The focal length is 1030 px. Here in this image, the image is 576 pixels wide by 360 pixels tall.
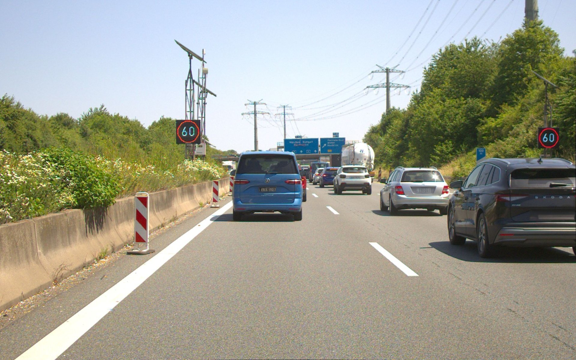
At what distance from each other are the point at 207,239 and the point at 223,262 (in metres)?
4.61

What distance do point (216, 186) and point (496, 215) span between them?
2709 cm

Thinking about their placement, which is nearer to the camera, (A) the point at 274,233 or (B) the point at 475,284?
(B) the point at 475,284

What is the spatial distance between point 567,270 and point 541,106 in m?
64.4

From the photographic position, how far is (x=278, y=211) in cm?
2791

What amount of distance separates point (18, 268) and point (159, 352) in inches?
138

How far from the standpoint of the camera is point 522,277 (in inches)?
544

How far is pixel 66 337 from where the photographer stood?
902cm

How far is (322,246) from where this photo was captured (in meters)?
19.0

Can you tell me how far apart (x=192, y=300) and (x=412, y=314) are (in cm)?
248

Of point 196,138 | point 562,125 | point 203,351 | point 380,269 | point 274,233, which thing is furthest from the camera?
point 562,125

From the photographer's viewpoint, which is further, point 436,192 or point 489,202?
point 436,192

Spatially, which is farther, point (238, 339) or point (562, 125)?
point (562, 125)

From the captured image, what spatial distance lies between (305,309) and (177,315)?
4.42 ft

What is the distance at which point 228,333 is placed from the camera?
30.6 ft

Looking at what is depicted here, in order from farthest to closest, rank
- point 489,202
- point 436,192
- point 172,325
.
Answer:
point 436,192 → point 489,202 → point 172,325

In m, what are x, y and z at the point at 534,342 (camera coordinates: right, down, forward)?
(2.13, 1.41, 8.83)

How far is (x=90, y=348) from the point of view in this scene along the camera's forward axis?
328 inches

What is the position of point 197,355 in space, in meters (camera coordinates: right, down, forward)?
(-0.71, 1.41, 8.15)

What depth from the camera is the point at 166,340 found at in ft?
29.0

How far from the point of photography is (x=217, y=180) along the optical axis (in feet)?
143

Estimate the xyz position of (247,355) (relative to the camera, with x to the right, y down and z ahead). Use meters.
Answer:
(-0.30, 1.41, 8.12)

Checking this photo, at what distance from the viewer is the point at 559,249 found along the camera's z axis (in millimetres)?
15731
